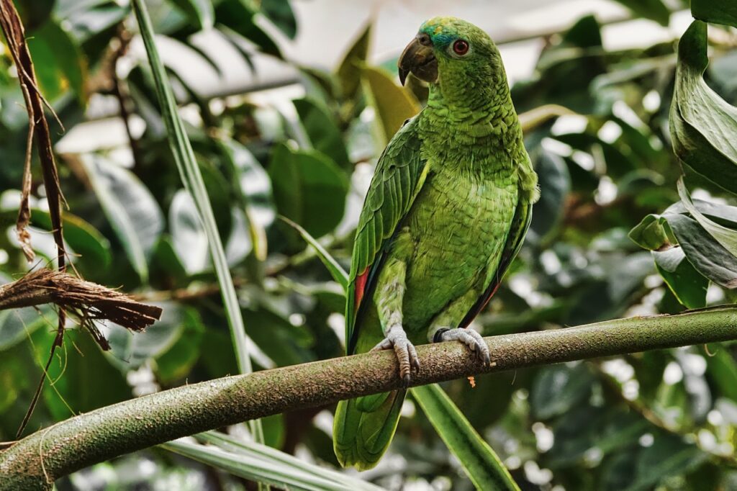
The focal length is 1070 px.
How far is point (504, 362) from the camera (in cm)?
63.9
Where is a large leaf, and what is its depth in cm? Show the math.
Location: (127, 210)
Endpoints: (96, 157), (147, 276)
Span in pixels = √((147 − 96)² + (276 − 157)²) = 129 px
Actual span ≈ 14.2 cm
Distance = focal length × actual span ÷ span in pixels = 1070 × 14.2 ÷ 129 = 117.8 cm
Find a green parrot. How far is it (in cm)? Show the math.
Location: (436, 223)
Endpoints: (366, 466), (488, 35)
Span in pixels = √((488 − 366)² + (466 − 35)²) = 448 px
Actual span ≈ 33.9 cm
Distance = focal length × actual span ÷ span in pixels = 1070 × 33.9 ÷ 448 = 81.0 cm
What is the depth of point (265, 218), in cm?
116.2
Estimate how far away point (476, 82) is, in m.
0.723
